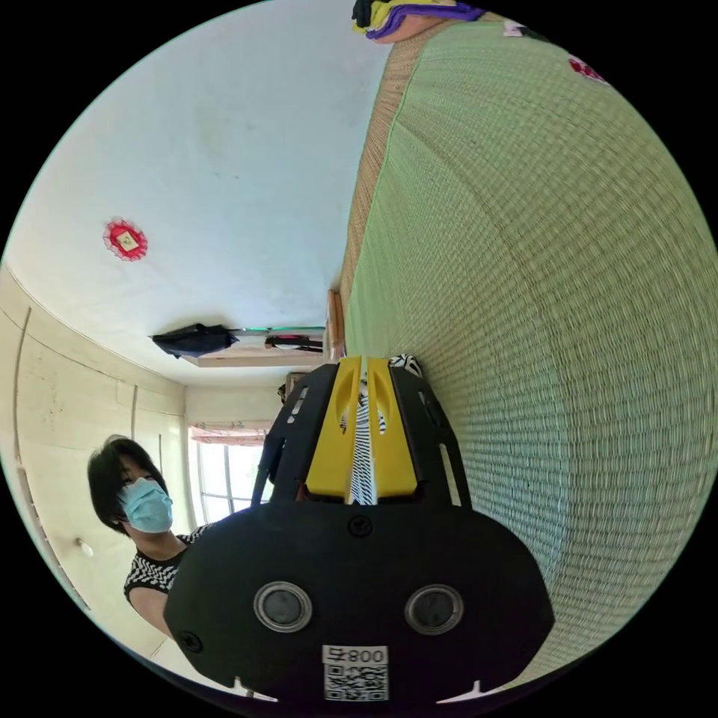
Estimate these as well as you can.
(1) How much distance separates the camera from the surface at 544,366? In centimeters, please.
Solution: The estimated depth of the surface at 544,366 from the camera is 9.2 centimeters.
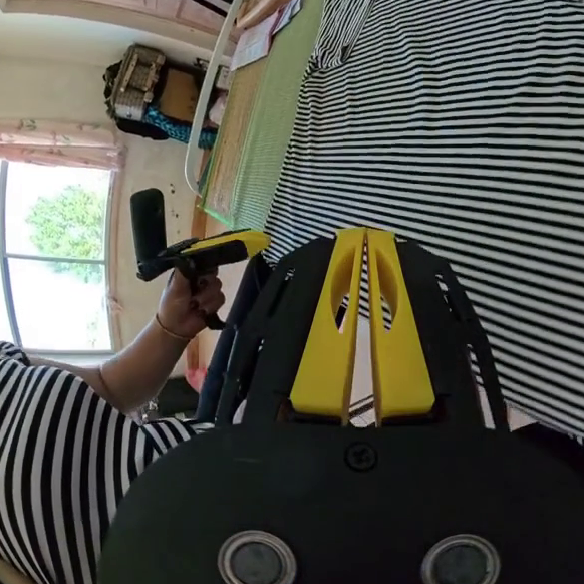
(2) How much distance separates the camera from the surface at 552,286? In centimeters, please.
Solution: The estimated depth of the surface at 552,286 from the camera is 15.3 centimeters.
